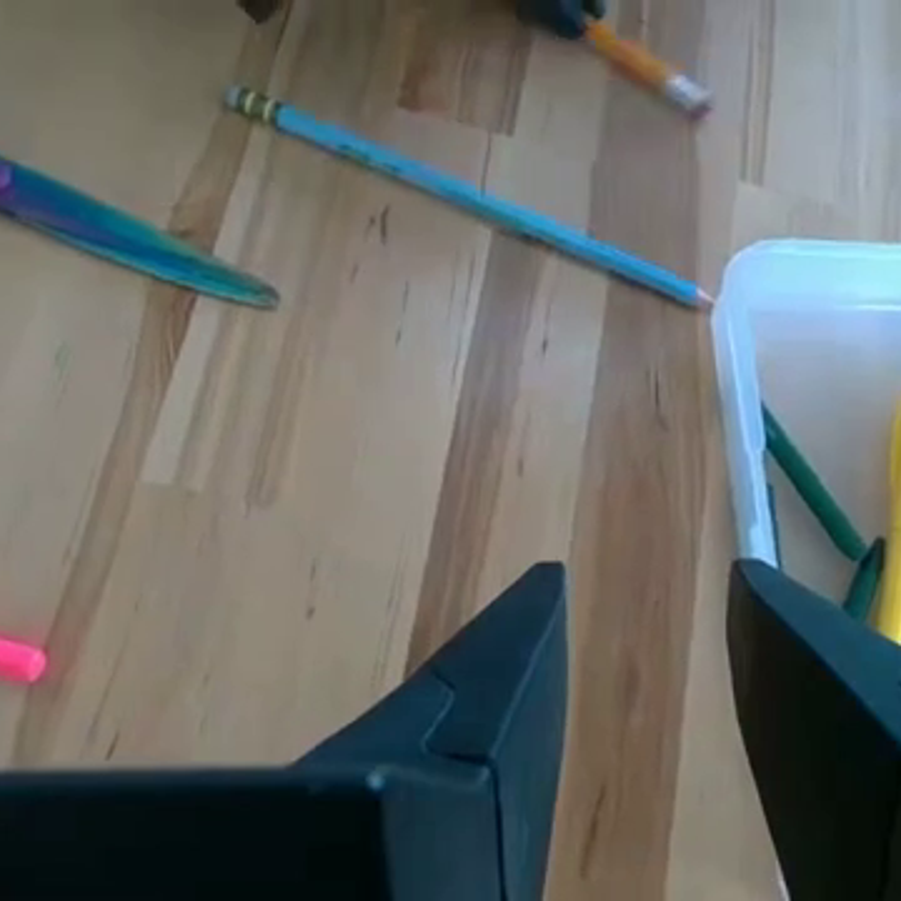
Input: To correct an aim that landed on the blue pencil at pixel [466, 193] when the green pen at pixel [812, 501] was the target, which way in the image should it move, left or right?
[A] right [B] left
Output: A
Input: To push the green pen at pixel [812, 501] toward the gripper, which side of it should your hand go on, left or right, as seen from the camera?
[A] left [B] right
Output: B
